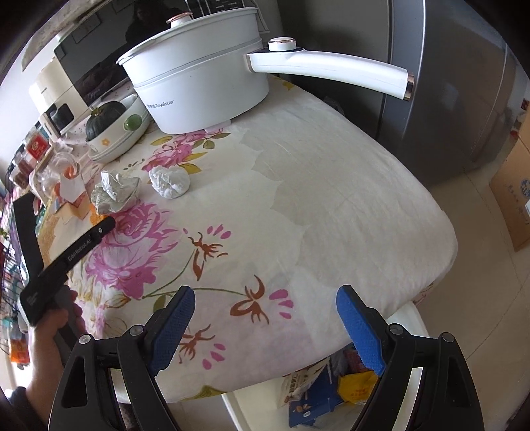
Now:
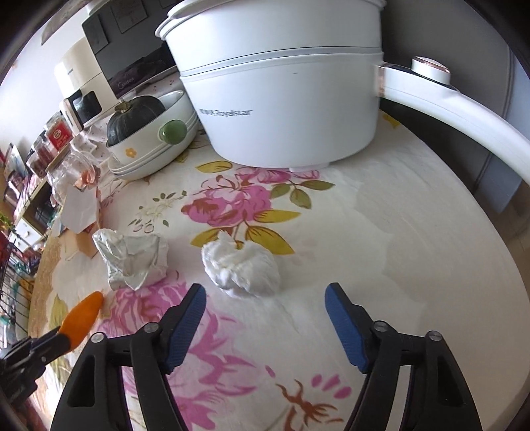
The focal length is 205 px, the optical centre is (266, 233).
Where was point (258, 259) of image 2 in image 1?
[176, 171]
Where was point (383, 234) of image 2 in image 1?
[255, 150]
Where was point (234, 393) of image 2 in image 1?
[166, 250]
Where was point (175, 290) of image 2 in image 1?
[138, 209]
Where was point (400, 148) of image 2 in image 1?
[287, 102]
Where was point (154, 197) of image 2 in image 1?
[124, 168]
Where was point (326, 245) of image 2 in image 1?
[219, 163]
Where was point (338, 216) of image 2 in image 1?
[229, 148]
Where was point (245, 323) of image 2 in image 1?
[174, 210]
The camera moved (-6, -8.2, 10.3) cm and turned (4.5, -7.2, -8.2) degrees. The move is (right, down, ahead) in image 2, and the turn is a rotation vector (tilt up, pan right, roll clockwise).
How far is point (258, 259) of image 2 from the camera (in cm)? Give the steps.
Match in image 1: (176, 171)
Lens distortion: too large to triangulate
Estimated depth ≈ 12.2 cm
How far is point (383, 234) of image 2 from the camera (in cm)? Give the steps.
Match in image 1: (255, 150)
Lens distortion: too large to triangulate
Estimated depth ≈ 14.0 cm
